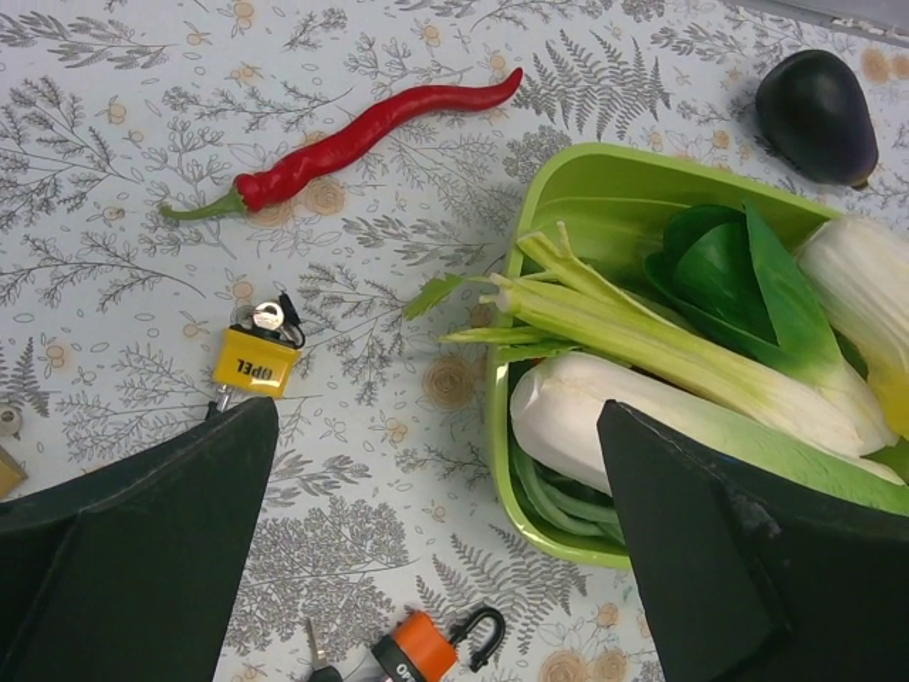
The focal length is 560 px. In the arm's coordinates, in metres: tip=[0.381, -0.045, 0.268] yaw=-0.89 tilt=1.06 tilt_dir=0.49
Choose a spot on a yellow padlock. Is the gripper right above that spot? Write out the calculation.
Yellow padlock: at (256, 355)
Going straight down, the gripper lands at: (327, 423)
Offset right in the picture ≈ -0.049 m
Offset up in the picture ≈ 0.041 m
Picture right, in the arm's axes = (cos(yaw), sin(yaw)) = (cos(-0.89), sin(-0.89)) = (0.629, -0.777)
Picture up, in the arm's axes = (-sin(yaw), cos(yaw)) = (0.777, 0.629)
Move = offset right × picture right + offset up × picture up = -0.049 × (0.629, -0.777) + 0.041 × (0.777, 0.629) = (0.001, 0.064) m
Target = tip + move = (0.381, -0.045) + (0.001, 0.064) = (0.382, 0.019) m
Distance to move = √(0.001² + 0.064²) = 0.064 m
Lined up (within 0.02 m)? 0.064 ≥ 0.02, so no
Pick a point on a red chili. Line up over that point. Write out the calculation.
Red chili: at (355, 135)
Going straight down, the gripper lands at: (327, 423)
Offset right in the picture ≈ 0.009 m
Offset up in the picture ≈ 0.200 m
Picture right, in the arm's axes = (cos(yaw), sin(yaw)) = (cos(-0.89), sin(-0.89)) = (0.629, -0.777)
Picture up, in the arm's axes = (-sin(yaw), cos(yaw)) = (0.777, 0.629)
Move = offset right × picture right + offset up × picture up = 0.009 × (0.629, -0.777) + 0.200 × (0.777, 0.629) = (0.161, 0.119) m
Target = tip + move = (0.381, -0.045) + (0.161, 0.119) = (0.542, 0.074) m
Distance to move = √(0.161² + 0.119²) = 0.200 m
Already lined up (within 0.02 m)? 0.200 ≥ 0.02, so no
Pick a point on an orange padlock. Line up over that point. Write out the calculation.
Orange padlock: at (416, 654)
Going straight down, the gripper lands at: (327, 423)
Offset right in the picture ≈ 0.059 m
Offset up in the picture ≈ -0.150 m
Picture right, in the arm's axes = (cos(yaw), sin(yaw)) = (cos(-0.89), sin(-0.89)) = (0.629, -0.777)
Picture up, in the arm's axes = (-sin(yaw), cos(yaw)) = (0.777, 0.629)
Move = offset right × picture right + offset up × picture up = 0.059 × (0.629, -0.777) + (-0.150) × (0.777, 0.629) = (-0.079, -0.140) m
Target = tip + move = (0.381, -0.045) + (-0.079, -0.140) = (0.302, -0.185) m
Distance to move = √((-0.079)² + (-0.140)²) = 0.161 m
Already lined up (within 0.02 m)? 0.161 ≥ 0.02, so no
